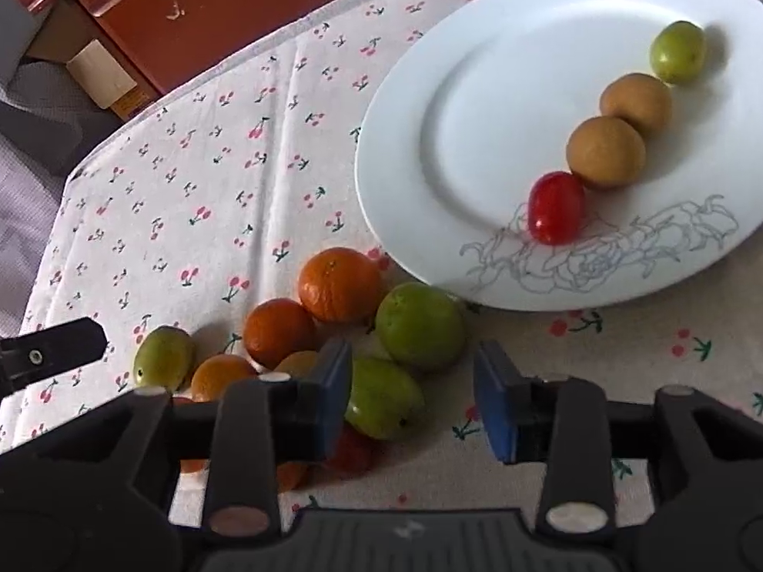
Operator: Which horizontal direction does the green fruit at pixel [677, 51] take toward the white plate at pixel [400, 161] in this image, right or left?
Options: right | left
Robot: left
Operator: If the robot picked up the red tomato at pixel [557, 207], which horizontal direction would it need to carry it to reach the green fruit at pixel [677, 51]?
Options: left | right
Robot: right
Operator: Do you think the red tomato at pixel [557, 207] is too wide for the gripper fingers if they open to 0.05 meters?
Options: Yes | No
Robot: No
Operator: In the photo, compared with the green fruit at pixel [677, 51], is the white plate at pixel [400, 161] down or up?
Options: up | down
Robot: down
